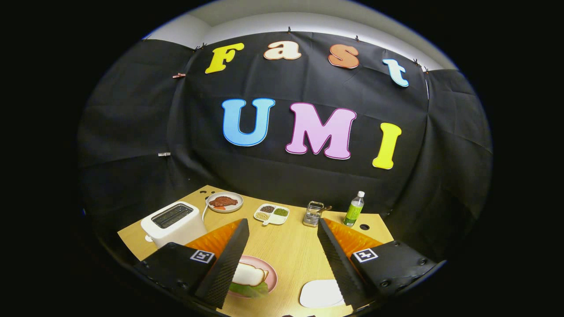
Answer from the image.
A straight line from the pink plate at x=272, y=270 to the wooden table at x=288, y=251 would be 5.0 in long.
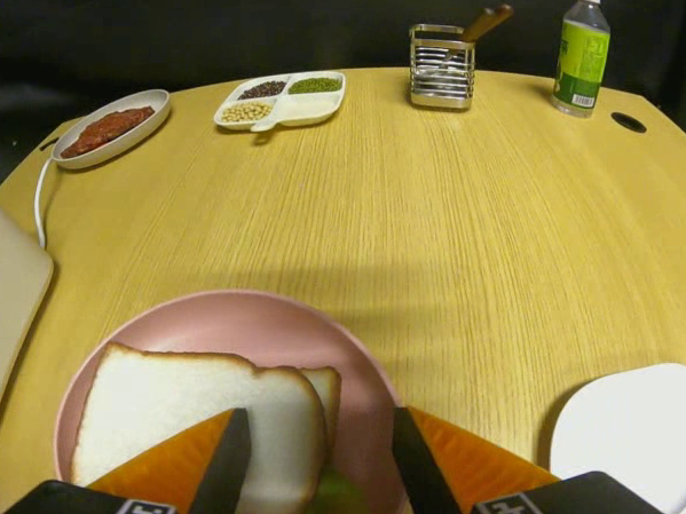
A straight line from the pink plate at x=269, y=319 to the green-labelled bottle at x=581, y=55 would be 18.3 in long.
